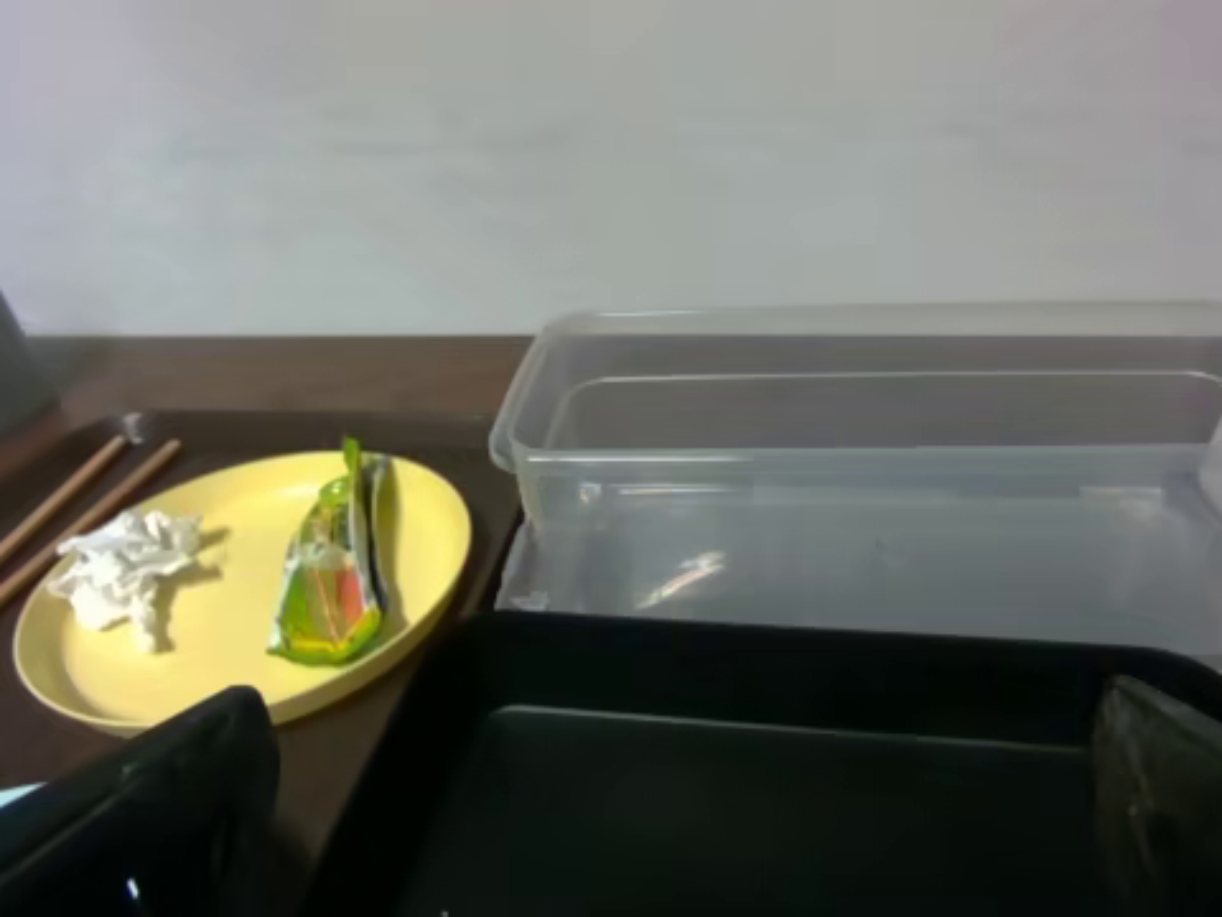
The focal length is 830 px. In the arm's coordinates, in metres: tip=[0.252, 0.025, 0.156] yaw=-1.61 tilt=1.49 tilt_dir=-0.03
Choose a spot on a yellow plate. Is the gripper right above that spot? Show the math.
Yellow plate: pixel (115, 686)
Spot straight below the gripper: below the picture
Gap right in the picture ≈ -0.228 m
Gap up in the picture ≈ 0.168 m
Picture right, in the arm's axes = (cos(yaw), sin(yaw)) = (cos(-1.61), sin(-1.61)) = (-0.039, -0.999)
Picture up, in the arm's axes = (-sin(yaw), cos(yaw)) = (0.999, -0.039)
Move = gap right × picture right + gap up × picture up = -0.228 × (-0.039, -0.999) + 0.168 × (0.999, -0.039) = (0.177, 0.221) m
New position = tip + move = (0.252, 0.025) + (0.177, 0.221) = (0.429, 0.246) m
Distance to move = √(0.177² + 0.221²) = 0.283 m
Lined up (within 0.02 m)? 0.283 ≥ 0.02, so no
